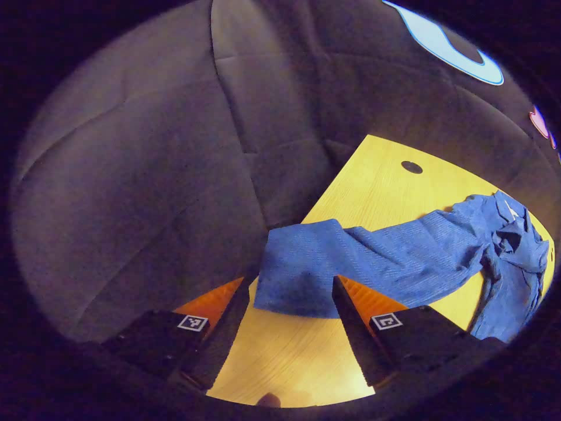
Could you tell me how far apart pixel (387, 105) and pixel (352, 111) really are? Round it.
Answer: The distance is about 9 centimeters.
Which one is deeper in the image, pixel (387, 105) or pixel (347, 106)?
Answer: pixel (347, 106)
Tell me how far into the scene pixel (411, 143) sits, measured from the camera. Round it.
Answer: Pixel (411, 143) sits about 36 centimeters away.
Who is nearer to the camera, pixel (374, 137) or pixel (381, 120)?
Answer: That would be pixel (381, 120).
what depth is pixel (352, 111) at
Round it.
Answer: 38 centimeters.
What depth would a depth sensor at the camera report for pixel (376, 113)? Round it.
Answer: I'd estimate 35 centimeters.
